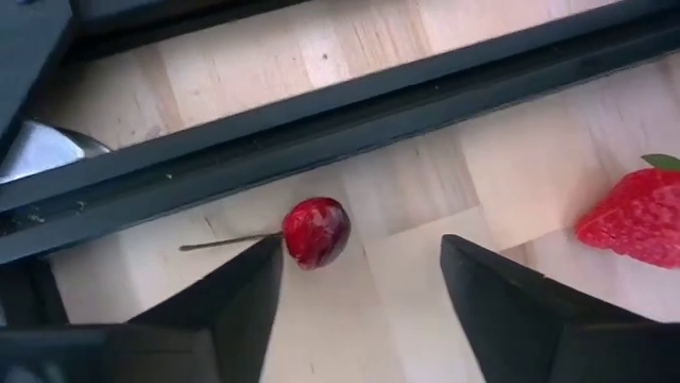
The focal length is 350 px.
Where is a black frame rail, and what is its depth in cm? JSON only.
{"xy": [92, 197], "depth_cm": 9.5}
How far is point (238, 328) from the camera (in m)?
0.07
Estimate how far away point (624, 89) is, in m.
0.13
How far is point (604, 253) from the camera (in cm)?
12.7
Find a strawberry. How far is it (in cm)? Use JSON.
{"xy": [629, 225], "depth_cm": 10.7}
